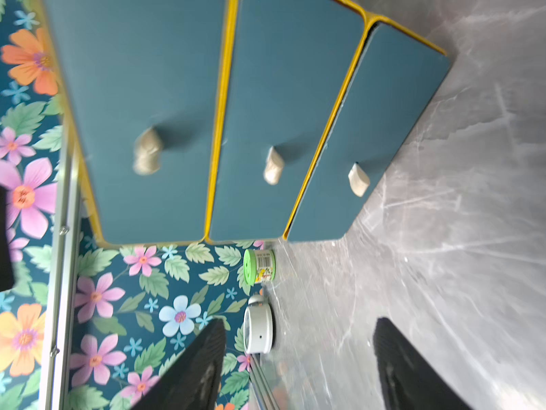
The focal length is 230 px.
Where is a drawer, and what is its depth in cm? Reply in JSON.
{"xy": [402, 70], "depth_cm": 15.2}
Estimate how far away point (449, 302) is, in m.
0.158
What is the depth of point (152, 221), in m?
0.172
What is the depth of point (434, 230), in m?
0.171
